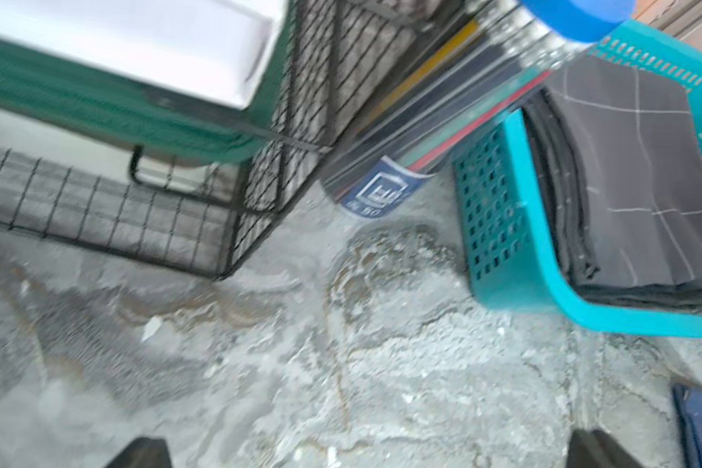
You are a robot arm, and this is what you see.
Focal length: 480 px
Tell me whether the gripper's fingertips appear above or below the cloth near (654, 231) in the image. below
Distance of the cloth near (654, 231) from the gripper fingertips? 34.4 cm
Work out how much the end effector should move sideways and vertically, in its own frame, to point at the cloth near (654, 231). 21.5 cm to the right, 11.3 cm down
